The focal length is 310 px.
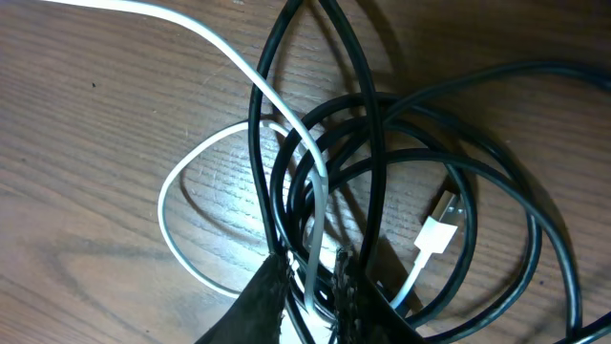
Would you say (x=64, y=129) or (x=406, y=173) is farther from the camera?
(x=64, y=129)

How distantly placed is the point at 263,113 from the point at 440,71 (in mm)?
71

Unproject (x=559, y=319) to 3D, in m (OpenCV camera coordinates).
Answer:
(0.109, 0.063, 0.130)

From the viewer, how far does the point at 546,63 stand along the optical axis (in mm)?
104

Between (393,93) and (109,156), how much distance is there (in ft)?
0.469

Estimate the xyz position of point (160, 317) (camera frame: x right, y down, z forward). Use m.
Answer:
(-0.086, 0.089, 0.186)

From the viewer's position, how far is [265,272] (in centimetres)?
8.1

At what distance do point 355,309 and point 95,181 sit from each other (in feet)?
0.519

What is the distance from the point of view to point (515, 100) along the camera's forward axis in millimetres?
110

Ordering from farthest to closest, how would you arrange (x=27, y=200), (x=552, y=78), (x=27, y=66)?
(x=27, y=200) → (x=27, y=66) → (x=552, y=78)

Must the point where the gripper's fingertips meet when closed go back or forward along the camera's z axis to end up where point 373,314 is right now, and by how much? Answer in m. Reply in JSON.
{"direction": "back", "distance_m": 0.032}

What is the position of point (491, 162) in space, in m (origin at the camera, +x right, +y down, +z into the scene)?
(0.073, -0.003, 0.119)

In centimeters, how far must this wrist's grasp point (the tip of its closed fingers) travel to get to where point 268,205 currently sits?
4.6

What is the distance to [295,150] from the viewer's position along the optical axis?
13.3 cm

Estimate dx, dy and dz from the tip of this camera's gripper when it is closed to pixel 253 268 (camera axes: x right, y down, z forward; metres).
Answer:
(-0.025, 0.015, 0.064)

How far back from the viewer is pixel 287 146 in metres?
0.124

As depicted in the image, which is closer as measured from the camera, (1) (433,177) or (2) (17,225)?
(1) (433,177)

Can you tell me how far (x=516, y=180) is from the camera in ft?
0.379

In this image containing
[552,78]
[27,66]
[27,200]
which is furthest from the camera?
[27,200]

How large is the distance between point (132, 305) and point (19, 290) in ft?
0.301

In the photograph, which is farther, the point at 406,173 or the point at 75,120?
the point at 75,120

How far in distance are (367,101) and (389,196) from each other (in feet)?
0.143

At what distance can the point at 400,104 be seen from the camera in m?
0.113

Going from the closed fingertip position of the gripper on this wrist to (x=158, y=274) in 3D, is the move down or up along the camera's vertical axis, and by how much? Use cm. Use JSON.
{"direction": "down", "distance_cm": 2.5}

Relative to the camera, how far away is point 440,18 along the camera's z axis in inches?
4.27

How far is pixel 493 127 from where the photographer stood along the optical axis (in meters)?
0.115

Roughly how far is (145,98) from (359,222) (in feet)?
0.375
